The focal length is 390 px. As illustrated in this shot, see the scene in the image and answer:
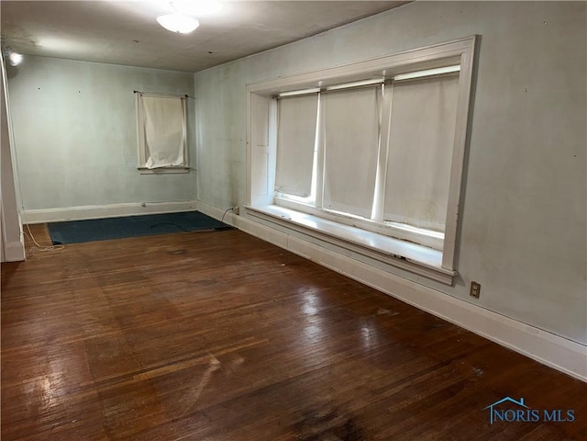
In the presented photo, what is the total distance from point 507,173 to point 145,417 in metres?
2.63

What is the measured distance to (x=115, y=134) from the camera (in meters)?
6.56

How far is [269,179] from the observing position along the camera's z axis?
5.80 meters

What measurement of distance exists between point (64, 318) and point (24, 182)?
13.2ft

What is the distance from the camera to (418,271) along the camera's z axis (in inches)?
129

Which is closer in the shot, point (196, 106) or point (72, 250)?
point (72, 250)

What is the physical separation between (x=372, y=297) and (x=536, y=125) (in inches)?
73.8

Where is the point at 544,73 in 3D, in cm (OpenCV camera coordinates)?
(154, -90, 239)

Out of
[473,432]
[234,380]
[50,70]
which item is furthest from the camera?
[50,70]

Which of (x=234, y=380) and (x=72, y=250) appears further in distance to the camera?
(x=72, y=250)

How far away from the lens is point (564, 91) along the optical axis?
2.30m

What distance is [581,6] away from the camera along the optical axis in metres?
2.19

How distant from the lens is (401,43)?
3262mm

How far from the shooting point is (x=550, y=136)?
2.38 m

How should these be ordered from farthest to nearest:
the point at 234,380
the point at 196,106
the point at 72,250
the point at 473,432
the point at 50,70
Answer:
1. the point at 196,106
2. the point at 50,70
3. the point at 72,250
4. the point at 234,380
5. the point at 473,432

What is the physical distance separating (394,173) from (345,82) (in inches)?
47.5

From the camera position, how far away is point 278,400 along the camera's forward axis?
2.12m

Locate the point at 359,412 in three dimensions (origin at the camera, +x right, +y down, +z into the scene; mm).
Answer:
(342, 1003, 2029)

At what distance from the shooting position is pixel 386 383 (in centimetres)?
228

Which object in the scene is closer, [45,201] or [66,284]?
[66,284]

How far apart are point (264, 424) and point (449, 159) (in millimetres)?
2499

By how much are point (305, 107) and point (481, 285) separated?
3.12 m

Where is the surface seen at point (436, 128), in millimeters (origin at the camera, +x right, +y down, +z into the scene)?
(1234, -797, 3363)
